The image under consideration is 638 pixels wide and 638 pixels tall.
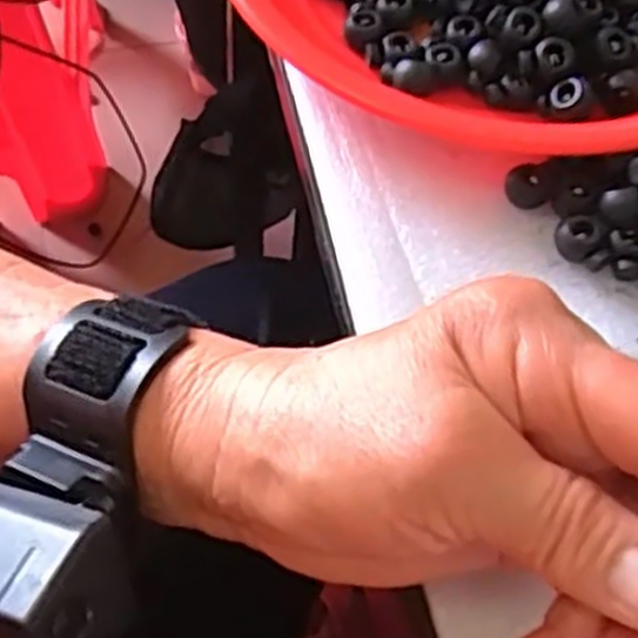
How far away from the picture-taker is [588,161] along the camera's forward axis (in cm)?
30.7

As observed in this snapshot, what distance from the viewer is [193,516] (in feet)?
0.833

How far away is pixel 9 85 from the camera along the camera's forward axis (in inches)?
39.25

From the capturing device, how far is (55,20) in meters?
1.342

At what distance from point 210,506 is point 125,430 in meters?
0.029

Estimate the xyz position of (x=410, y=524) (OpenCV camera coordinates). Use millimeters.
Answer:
(20, 44, 206)

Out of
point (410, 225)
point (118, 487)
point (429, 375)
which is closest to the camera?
point (429, 375)

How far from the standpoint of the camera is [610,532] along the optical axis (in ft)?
0.667

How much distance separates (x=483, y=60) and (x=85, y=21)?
1160mm

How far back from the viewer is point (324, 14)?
1.164 ft

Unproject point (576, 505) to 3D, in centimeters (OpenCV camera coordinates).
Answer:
(5.6, 4.0, 20.4)

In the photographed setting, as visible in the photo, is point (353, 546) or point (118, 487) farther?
point (118, 487)

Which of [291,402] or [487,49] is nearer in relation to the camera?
[291,402]

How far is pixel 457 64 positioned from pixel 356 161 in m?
0.054

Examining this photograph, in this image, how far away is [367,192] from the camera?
1.033ft

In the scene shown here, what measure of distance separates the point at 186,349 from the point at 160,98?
1.145 meters

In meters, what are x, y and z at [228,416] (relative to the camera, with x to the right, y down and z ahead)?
(-0.022, 0.023, 0.233)

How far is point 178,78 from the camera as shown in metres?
1.337

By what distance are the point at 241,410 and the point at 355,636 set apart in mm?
774

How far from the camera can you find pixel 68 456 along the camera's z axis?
0.254m

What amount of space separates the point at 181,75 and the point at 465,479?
3.999 feet

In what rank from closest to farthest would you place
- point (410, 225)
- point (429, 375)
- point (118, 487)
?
point (429, 375) < point (118, 487) < point (410, 225)

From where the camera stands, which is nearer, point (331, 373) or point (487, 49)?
point (331, 373)
